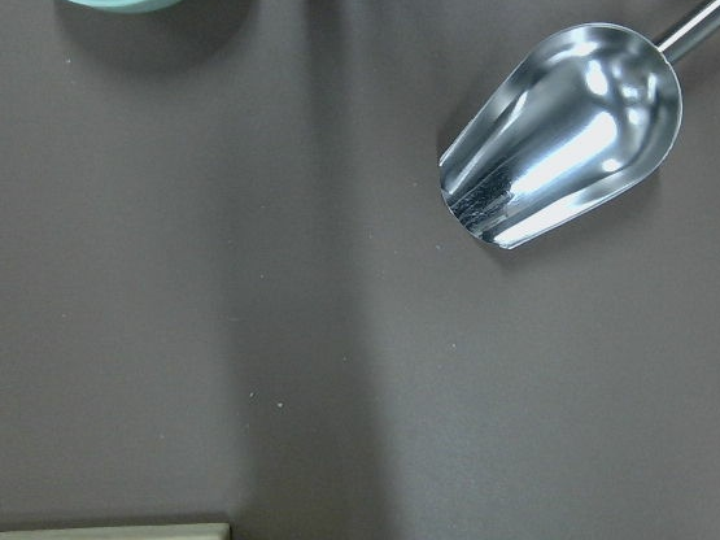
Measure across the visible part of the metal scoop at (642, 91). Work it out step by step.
Real size ≈ 8.0 cm
Opposite edges: (577, 26), (678, 127)
Apparent size = √((678 − 577)² + (127 − 26)²) = 143 px
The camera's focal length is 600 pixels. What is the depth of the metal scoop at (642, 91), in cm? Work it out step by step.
Depth = focal length × real size / apparent size = 600 × 8.0 / 143 = 33.6 cm
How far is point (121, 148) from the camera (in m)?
0.389
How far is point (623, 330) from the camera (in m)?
0.377
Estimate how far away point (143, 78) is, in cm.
38.9
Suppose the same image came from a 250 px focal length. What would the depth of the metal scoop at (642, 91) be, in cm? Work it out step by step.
Depth = focal length × real size / apparent size = 250 × 8.0 / 143 = 14.0 cm
